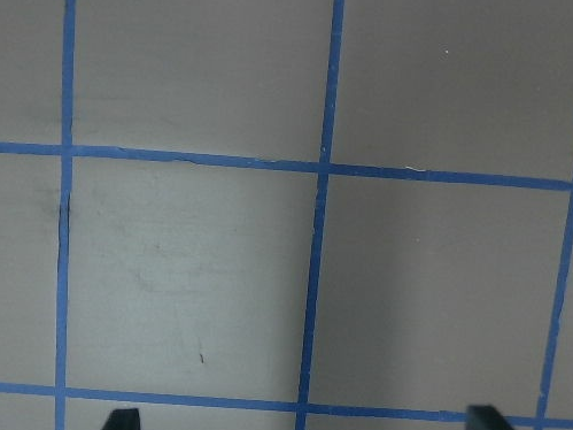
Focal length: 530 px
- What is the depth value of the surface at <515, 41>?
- about 49.6 cm
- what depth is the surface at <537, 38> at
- about 49.7 cm
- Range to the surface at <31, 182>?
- about 48.6 cm
